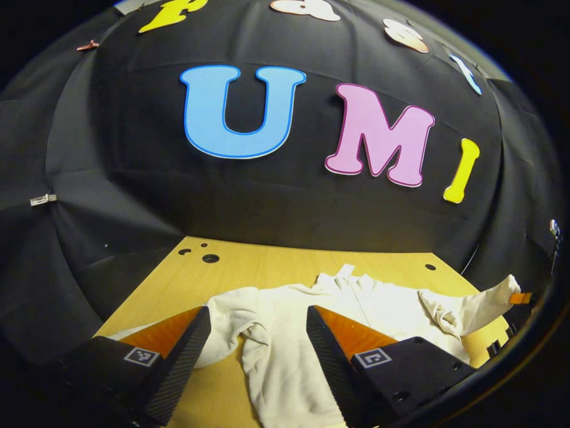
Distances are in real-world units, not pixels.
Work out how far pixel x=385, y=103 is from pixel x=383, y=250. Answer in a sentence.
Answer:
Taking depth into account, pixel x=385, y=103 and pixel x=383, y=250 are 59.9 cm apart.
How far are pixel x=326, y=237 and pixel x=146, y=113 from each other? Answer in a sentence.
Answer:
From pixel x=326, y=237 to pixel x=146, y=113 it is 73.6 cm.
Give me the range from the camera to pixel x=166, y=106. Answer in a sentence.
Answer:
Relative to the camera, pixel x=166, y=106 sits at a depth of 42.2 cm.
